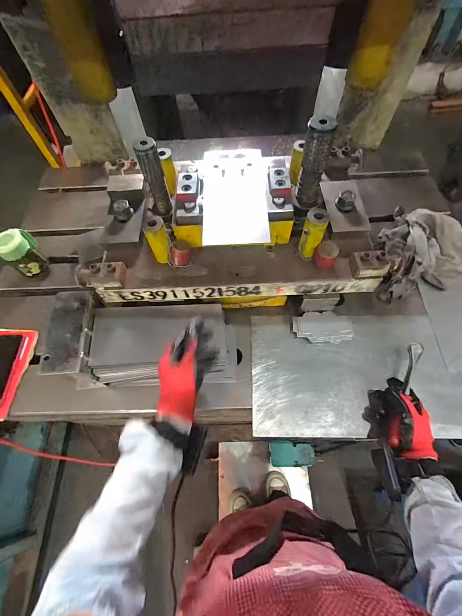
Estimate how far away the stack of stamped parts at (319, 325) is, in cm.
61.4
